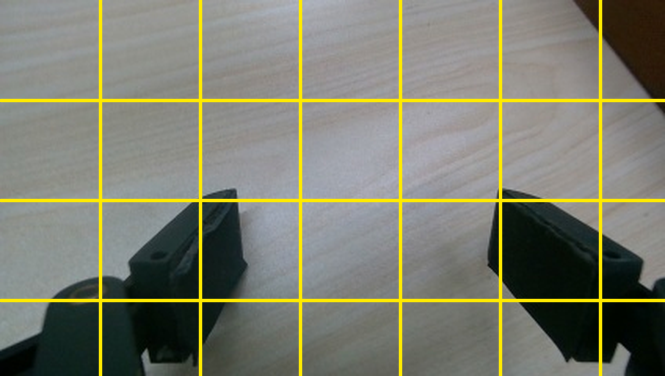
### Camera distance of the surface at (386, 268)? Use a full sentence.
From the lens, the surface at (386, 268) is about 11.0 cm away.

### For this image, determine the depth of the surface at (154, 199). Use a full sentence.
In this image, the depth of the surface at (154, 199) is roughly 10.7 cm.

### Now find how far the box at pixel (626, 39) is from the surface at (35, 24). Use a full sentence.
The estimated distance from the box at pixel (626, 39) to the surface at (35, 24) is 24.0 cm.

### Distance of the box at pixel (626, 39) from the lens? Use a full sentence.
The box at pixel (626, 39) is at a depth of 15.2 cm.

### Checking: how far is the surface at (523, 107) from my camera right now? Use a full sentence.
The surface at (523, 107) has a depth from the camera of 13.9 cm.

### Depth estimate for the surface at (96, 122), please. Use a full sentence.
The picture puts the surface at (96, 122) at a depth of 11.2 cm.

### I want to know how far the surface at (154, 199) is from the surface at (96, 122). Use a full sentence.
As the crow flies, the surface at (154, 199) to the surface at (96, 122) is 3.4 cm.

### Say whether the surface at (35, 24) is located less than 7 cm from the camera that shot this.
no

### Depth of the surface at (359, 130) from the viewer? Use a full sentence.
The camera sees the surface at (359, 130) at a depth of 12.5 cm.

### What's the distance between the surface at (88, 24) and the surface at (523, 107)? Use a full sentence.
The vector from the surface at (88, 24) to the surface at (523, 107) has a length of 17.1 cm.

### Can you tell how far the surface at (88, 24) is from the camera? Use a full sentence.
The surface at (88, 24) has a depth from the camera of 12.5 cm.

